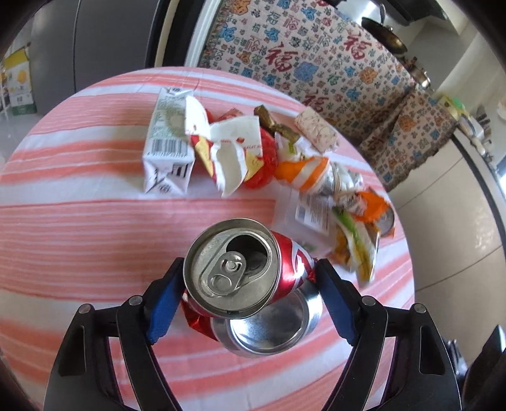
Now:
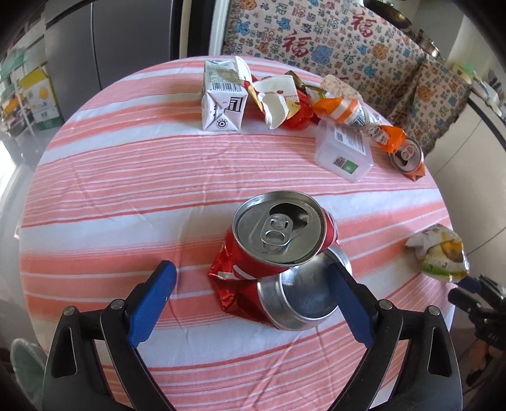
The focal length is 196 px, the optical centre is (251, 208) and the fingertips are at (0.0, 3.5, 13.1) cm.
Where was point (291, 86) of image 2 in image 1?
[255, 132]
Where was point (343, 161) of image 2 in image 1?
[300, 242]
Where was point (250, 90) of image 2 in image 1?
[199, 149]
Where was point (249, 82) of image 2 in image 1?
[199, 134]
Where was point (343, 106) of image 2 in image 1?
[306, 174]
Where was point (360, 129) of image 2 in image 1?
[329, 195]
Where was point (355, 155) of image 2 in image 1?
[316, 237]
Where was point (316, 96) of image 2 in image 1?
[284, 148]
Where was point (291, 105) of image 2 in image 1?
[252, 161]
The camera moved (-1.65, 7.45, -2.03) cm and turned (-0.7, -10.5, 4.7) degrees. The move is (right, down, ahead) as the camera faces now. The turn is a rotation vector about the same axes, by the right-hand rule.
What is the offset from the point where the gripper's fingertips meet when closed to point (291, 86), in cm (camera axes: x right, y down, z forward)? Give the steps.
Match in image 1: (255, 132)
Lens distortion: too large to triangulate
Depth by eye ~ 20.1 cm
Right of the camera ~ 4.9 cm
Down from the camera ~ -14.9 cm
From the fingertips = (right, down, depth) - fingertips = (4.9, -14.9, 20.1) - (0.0, 3.5, 13.1) = (4.9, -18.4, 7.0) cm
Between the fingers? no
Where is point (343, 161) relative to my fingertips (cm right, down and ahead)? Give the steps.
Match in image 1: (300, 242)
Lens distortion: too large to triangulate
Depth by eye ~ 18.4 cm
Right of the camera ~ 9.6 cm
Down from the camera ~ -4.9 cm
From the fingertips = (right, down, depth) - fingertips = (9.6, -4.9, 18.4) - (0.0, 3.5, 13.1) = (9.6, -8.4, 5.3) cm
Between the fingers? no
